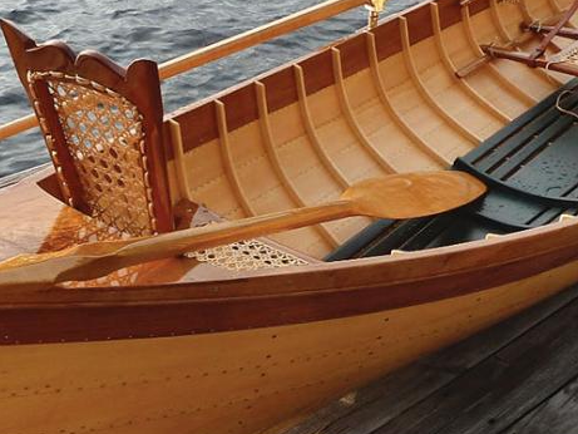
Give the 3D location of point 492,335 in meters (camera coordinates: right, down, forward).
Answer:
(0.82, 0.48, 3.75)

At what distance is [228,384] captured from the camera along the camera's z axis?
2.45 meters

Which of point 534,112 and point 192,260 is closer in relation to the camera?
point 192,260

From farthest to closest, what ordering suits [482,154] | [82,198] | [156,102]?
[482,154], [82,198], [156,102]

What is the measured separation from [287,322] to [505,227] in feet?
5.28

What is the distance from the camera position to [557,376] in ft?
11.7

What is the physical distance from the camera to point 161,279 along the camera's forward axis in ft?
7.08

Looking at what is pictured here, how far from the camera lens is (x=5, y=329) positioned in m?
2.01

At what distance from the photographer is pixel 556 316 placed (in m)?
3.86

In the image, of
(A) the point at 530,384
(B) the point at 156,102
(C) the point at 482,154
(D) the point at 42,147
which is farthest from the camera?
(D) the point at 42,147

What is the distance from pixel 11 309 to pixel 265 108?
1951 mm

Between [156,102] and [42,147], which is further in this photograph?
[42,147]

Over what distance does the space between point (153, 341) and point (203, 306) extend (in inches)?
5.8

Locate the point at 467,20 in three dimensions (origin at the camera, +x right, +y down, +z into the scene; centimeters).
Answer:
(94, -104, 495)

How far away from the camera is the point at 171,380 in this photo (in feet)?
7.60

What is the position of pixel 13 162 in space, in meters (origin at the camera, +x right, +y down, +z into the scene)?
(-2.23, -0.44, 7.34)

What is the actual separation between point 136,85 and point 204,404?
0.86 meters

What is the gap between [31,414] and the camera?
2.14m

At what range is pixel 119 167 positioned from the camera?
8.13 ft

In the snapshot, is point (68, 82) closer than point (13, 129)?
Yes

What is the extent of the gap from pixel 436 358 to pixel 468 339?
0.53 feet

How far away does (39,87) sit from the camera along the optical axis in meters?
2.44

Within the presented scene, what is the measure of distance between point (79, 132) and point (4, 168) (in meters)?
5.05
